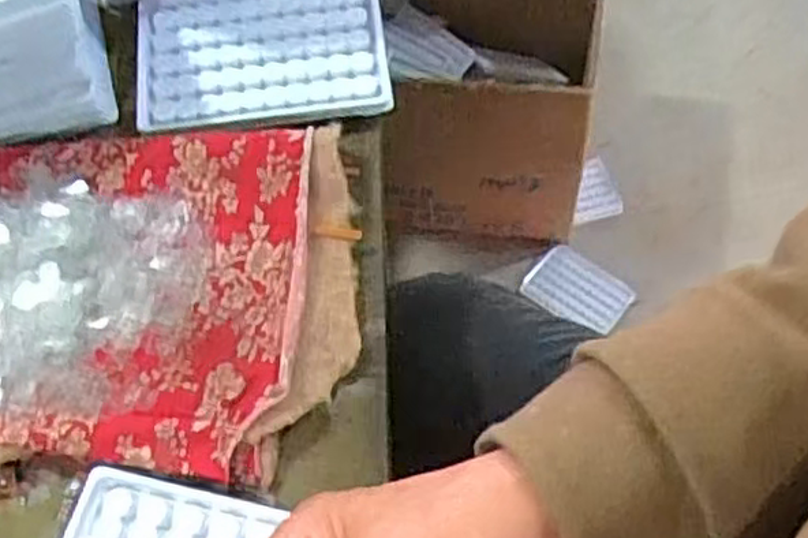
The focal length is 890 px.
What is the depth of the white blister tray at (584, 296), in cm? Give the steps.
Edge pixels: (534, 264), (622, 320)
Physical size ≈ 14.2 cm
Size in pixels = √((622 − 534)² + (320 − 264)²) = 104 px
Distance from the camera = focal length × physical size / size in pixels = 890 × 14.2 / 104 = 121.5 cm
